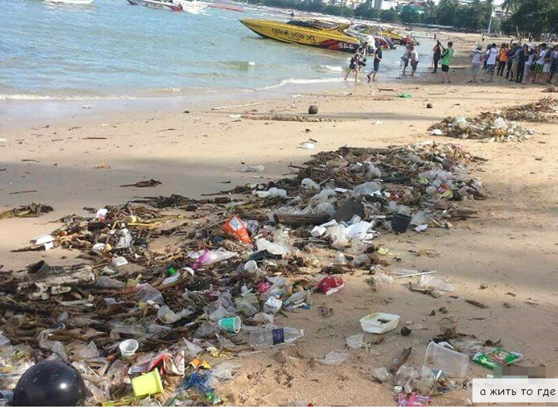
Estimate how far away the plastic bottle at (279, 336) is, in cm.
360.0
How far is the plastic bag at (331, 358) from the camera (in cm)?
338.5
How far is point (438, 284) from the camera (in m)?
4.297
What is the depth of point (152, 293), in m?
4.277
